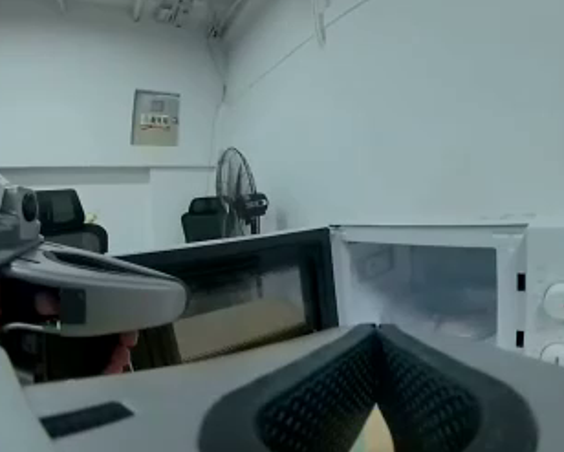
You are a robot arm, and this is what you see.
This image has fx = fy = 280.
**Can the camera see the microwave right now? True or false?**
true

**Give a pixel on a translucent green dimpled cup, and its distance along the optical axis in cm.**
no translucent green dimpled cup visible

